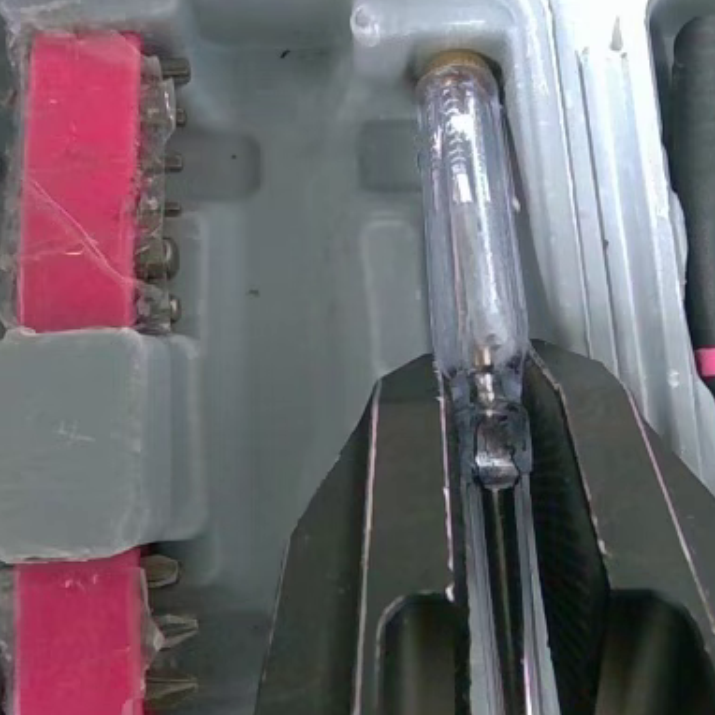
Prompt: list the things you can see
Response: pink bit holders, screwdriver bits, clear-handled tool, grey molded case, black gripper fingers

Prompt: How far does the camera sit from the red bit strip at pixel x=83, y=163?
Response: Approx. 10.5 centimetres

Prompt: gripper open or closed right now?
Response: closed around the clear tool

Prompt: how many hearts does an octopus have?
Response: An octopus has three hearts.

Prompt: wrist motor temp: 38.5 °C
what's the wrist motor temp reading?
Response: 38.5 °C

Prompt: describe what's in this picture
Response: A black gripper is around a clear-handled tool in a grey molded tool case, with pink strips of screwdriver bits on the left and a black handle at the right edge.

